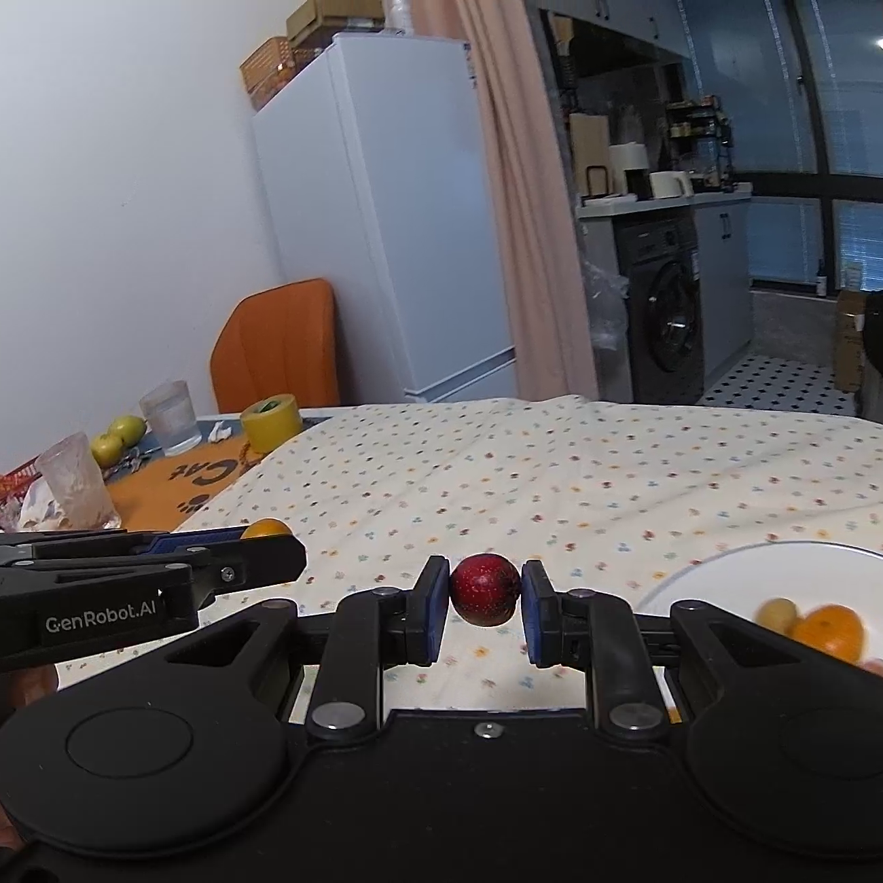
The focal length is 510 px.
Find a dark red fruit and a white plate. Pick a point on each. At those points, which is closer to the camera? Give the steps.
Dark red fruit: at (485, 589), depth ≈ 12.9 cm
White plate: at (780, 564), depth ≈ 24.6 cm
Compare the depths: 12.9 < 24.6
Closer: dark red fruit
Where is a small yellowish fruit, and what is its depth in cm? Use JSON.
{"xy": [777, 613], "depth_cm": 22.4}
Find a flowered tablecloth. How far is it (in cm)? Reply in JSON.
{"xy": [610, 476], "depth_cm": 42.2}
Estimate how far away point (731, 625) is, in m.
0.081
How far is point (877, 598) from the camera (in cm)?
20.9
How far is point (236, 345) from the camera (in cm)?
127.7
